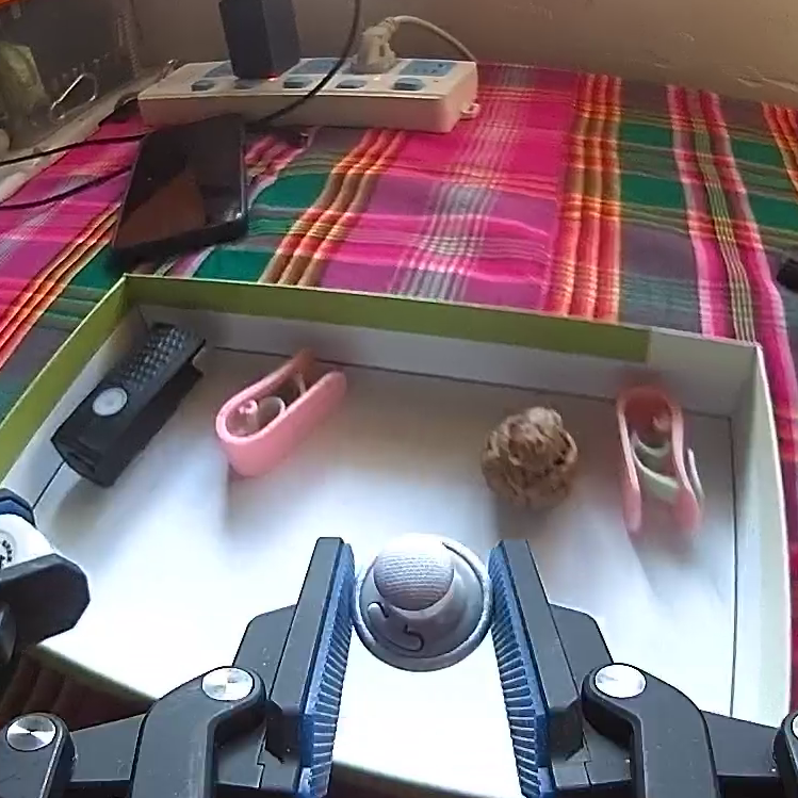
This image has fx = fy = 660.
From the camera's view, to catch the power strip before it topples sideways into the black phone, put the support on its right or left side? left
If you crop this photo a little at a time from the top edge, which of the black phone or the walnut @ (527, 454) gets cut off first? the black phone
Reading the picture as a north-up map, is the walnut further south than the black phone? yes
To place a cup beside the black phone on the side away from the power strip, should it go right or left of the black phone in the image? left
